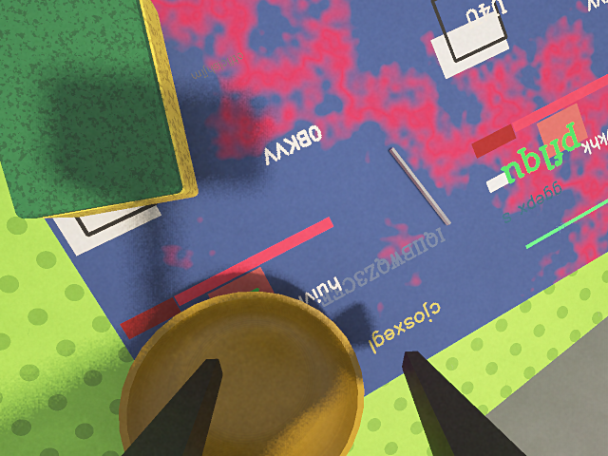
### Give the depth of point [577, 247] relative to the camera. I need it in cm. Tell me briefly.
Depth: 15.2 cm.

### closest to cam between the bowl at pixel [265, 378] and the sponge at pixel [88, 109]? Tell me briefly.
The sponge is closest.

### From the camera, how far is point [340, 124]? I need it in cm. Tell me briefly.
It's roughly 12.8 cm from the lens.

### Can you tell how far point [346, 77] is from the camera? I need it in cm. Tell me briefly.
12.6 cm, roughly.

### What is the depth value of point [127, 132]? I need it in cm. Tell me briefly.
It's 8.9 cm away.

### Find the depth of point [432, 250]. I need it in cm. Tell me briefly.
The camera is 13.9 cm from point [432, 250].

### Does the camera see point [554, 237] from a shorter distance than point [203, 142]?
No

